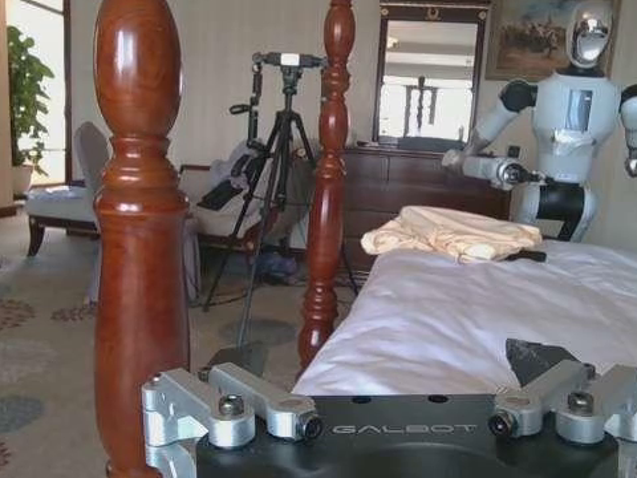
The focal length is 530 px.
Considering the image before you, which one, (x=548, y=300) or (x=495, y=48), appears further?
(x=495, y=48)

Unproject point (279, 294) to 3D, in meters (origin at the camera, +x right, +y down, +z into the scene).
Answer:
(-0.224, 0.323, 3.111)

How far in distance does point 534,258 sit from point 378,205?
192.4 centimetres

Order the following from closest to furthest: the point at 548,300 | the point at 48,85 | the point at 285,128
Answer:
the point at 548,300, the point at 285,128, the point at 48,85

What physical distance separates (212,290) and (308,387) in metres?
2.123

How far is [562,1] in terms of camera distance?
3.278m

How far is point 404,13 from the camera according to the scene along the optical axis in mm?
3481

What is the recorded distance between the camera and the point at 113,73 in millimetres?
490

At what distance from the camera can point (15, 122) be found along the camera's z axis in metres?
5.260

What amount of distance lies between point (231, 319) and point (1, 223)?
120.80 inches

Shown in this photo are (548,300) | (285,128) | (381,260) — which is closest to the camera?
(548,300)

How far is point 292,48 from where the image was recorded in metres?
3.786

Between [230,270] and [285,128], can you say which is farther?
[230,270]

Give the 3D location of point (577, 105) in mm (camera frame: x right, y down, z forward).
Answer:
(897, -462, 1728)

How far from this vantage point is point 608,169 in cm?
339.1

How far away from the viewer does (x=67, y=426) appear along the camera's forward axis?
1.644m

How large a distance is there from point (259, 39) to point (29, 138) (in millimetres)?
3001

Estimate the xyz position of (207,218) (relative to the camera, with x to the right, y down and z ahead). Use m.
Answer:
(-0.682, -0.129, 3.318)

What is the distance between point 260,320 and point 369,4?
2316 millimetres

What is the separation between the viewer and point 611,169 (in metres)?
3.387

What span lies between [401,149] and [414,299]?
2.452m

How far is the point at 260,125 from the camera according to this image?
389.6 centimetres

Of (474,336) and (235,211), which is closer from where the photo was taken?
(474,336)
